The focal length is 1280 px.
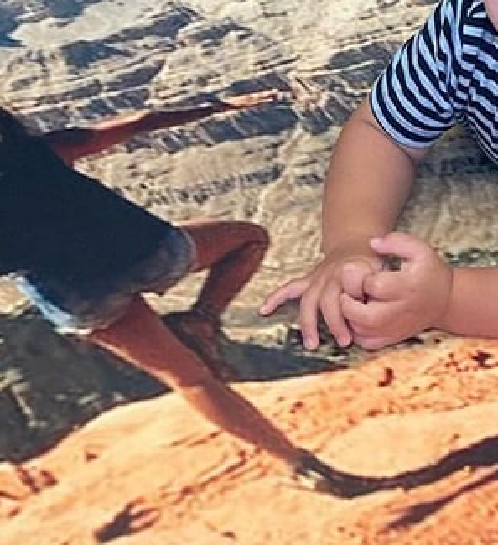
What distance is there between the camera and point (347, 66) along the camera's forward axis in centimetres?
116

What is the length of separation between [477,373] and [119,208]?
1.00ft

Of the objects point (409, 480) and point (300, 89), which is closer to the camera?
point (409, 480)

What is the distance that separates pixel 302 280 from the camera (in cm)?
94

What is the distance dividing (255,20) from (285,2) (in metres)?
0.05

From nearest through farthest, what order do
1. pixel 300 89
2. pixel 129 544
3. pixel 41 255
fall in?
pixel 129 544, pixel 41 255, pixel 300 89

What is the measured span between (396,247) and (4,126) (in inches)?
14.7

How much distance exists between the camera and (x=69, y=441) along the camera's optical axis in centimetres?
85

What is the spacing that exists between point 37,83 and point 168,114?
4.6 inches

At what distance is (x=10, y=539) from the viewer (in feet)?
2.59

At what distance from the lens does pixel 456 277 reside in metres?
0.91

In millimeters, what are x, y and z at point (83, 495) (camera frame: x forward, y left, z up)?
(816, 104, -140)

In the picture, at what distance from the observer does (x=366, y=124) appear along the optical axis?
40.1 inches

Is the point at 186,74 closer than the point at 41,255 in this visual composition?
No

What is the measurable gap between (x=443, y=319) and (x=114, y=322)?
0.24 meters

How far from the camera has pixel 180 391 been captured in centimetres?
88

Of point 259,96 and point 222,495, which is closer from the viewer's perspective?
point 222,495

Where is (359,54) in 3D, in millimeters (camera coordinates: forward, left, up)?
(1177, -102, 202)

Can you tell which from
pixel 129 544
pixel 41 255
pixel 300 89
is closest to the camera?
pixel 129 544

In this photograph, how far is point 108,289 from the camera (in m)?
0.94

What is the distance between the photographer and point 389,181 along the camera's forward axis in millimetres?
998

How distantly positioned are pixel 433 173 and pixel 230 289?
222mm

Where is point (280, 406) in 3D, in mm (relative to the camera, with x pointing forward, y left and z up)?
(881, -22, -92)
